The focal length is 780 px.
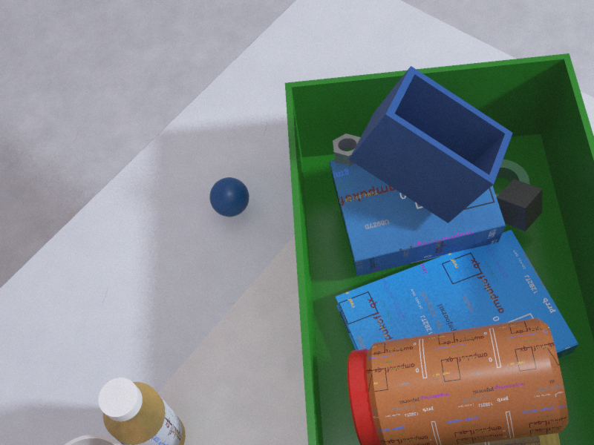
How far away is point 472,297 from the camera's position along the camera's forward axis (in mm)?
704

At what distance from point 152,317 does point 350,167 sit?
0.238m

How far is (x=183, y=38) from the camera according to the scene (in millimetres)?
1935

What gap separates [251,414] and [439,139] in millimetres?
294

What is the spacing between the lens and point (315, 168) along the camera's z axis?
812 mm

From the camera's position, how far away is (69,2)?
6.667 ft

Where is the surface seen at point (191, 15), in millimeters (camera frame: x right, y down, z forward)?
(-267, -524, 1972)

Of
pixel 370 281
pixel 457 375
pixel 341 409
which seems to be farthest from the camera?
pixel 370 281

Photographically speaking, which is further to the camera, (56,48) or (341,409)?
(56,48)

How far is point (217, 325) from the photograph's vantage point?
0.741 metres

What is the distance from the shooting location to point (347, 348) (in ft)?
2.346

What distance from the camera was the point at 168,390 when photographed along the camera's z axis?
0.714 metres

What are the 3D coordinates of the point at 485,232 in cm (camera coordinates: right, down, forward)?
(16.7, 0.9, 68.8)

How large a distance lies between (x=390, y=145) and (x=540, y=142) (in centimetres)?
25.3

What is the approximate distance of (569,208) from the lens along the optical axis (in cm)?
73.4

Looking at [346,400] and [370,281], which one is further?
[370,281]

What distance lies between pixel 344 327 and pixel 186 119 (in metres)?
0.302
